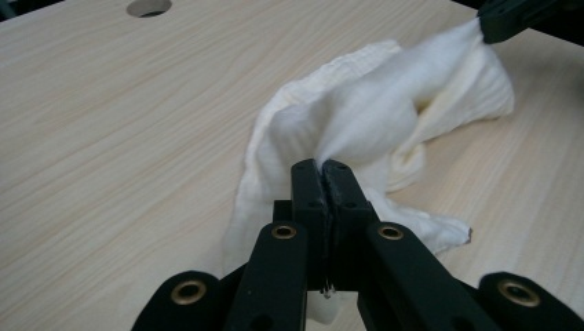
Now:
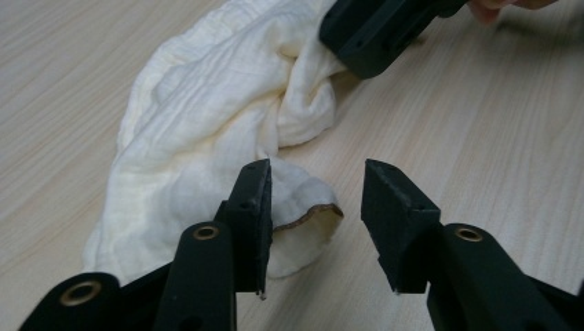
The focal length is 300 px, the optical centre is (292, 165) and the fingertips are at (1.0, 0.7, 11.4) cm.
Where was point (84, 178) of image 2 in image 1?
[216, 184]
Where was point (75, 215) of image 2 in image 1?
[208, 214]
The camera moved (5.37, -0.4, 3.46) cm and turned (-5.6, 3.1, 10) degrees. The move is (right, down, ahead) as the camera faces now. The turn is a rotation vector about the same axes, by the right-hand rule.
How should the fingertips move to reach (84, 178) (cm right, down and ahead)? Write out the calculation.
Match in image 1: (216, 184)
Lens distortion: small
Corrected for the turn = (216, 184) rotated by (5.6, -3.1, -10) degrees = (201, 169)
Shift in x = 201 - 84 = 117 px
Pixels from centre = 201 - 292 = -91 px
Depth = (focal length × move right - pixels from centre × move ahead) / shift = (300 × 5.37 - (-91) × 3.46) / 117 = (1611 - (-314.86)) / 117 = 1925.86 / 117 = 16.5 cm
Right of the camera = (x - centre x) × depth / focal length = (84 - 292) × 16.5 / 300 = -11.4 cm
Down from the camera = (y - centre y) × depth / focal length = (178 - 165) × 16.5 / 300 = 0.7 cm
Offset = (right, down, depth) - fingertips = (-11.4, 0.7, 16.5) - (1.0, 0.7, 11.4) = (-12.4, 0.0, 5.1) cm
Between the fingers? no
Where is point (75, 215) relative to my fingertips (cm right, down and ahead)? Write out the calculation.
Match in image 1: (208, 214)
Lens distortion: small
Corrected for the turn = (208, 214) rotated by (5.6, -3.1, -10) degrees = (199, 200)
Shift in x = 199 - 75 = 124 px
Pixels from centre = 199 - 292 = -93 px
Depth = (focal length × move right - pixels from centre × move ahead) / shift = (300 × 5.37 - (-93) × 3.46) / 124 = (1611 - (-321.78)) / 124 = 1932.78 / 124 = 15.6 cm
Right of the camera = (x - centre x) × depth / focal length = (75 - 292) × 15.6 / 300 = -11.3 cm
Down from the camera = (y - centre y) × depth / focal length = (215 - 165) × 15.6 / 300 = 2.6 cm
Offset = (right, down, depth) - fingertips = (-11.3, 2.6, 15.6) - (1.0, 0.7, 11.4) = (-12.3, 1.9, 4.2) cm
Between the fingers? no
